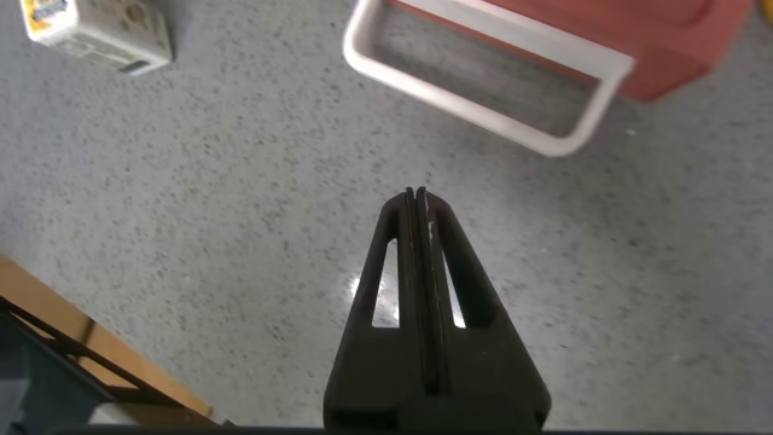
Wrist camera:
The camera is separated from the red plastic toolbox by 173 millimetres.
